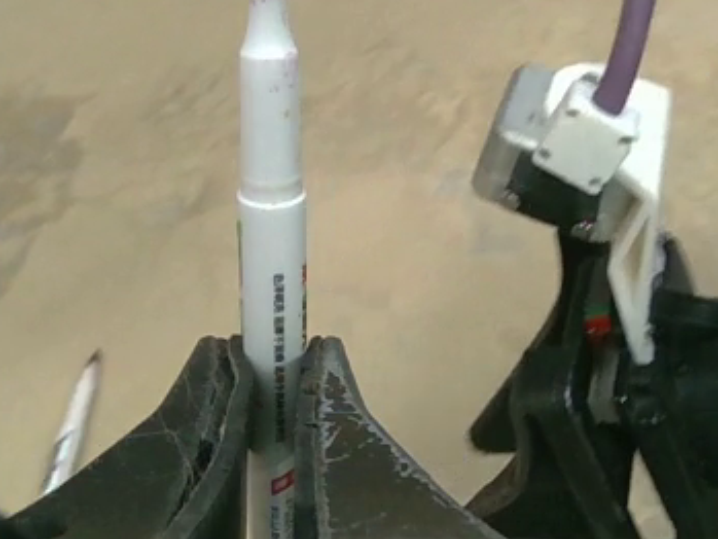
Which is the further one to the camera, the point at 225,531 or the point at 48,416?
the point at 48,416

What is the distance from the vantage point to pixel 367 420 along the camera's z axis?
10.4cm

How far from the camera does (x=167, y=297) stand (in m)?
0.413

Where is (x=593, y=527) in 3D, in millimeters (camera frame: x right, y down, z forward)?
(65, 71, 254)

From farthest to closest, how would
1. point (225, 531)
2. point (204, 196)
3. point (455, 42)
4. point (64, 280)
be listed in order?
point (455, 42), point (204, 196), point (64, 280), point (225, 531)

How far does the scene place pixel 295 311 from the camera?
0.130 m

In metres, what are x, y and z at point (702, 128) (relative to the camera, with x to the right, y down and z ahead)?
(0.212, -0.088, 0.551)

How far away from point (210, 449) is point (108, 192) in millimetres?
353

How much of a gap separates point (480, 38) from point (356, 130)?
0.113 metres

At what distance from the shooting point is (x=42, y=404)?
14.85 inches

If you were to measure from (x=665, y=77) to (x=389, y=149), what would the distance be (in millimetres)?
203

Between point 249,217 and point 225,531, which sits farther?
point 249,217

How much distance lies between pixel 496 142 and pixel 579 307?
0.196 feet

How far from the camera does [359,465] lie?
0.297 feet

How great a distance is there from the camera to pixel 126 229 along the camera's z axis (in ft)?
1.381

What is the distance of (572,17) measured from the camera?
0.564 metres

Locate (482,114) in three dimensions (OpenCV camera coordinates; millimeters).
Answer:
(70, -90, 509)

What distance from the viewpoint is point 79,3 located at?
0.469 metres

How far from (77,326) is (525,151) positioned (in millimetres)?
248

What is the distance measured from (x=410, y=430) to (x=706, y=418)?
0.187 meters

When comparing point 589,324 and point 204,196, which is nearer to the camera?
point 589,324

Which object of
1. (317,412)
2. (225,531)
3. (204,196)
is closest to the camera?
(225,531)

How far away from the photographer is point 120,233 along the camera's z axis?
1.377 ft
